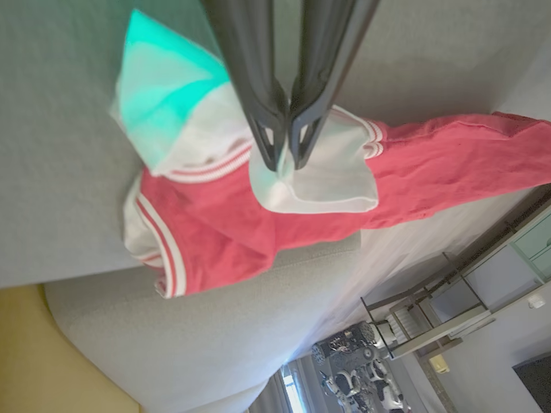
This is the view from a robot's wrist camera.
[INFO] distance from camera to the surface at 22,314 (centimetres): 39.7
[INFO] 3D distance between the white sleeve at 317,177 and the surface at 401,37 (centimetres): 12.8
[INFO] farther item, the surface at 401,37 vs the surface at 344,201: surface at 401,37
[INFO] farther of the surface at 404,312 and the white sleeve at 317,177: surface at 404,312
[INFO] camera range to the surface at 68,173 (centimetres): 17.1
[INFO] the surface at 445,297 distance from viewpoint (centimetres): 244.6
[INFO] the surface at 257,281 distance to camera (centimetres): 50.0
